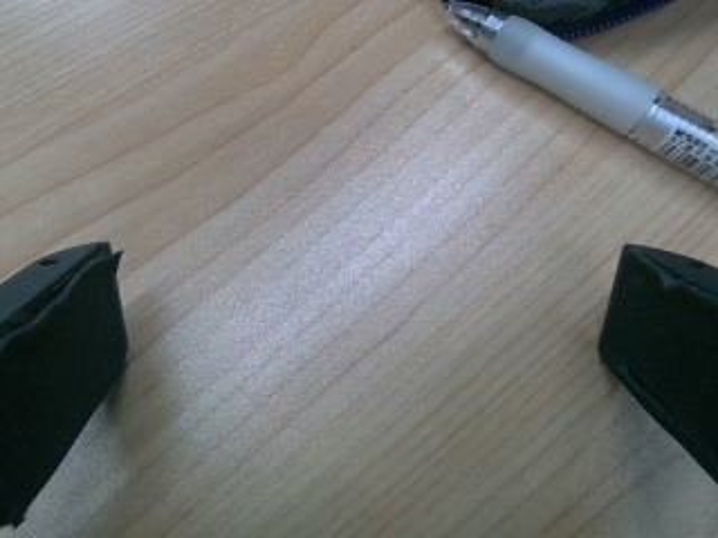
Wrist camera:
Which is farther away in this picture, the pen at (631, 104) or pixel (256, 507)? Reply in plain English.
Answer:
the pen at (631, 104)
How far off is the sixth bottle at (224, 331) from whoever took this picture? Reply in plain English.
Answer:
I don't see the sixth bottle anywhere in the frame.
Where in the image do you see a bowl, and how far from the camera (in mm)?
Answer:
The camera can't see the bowl from here.
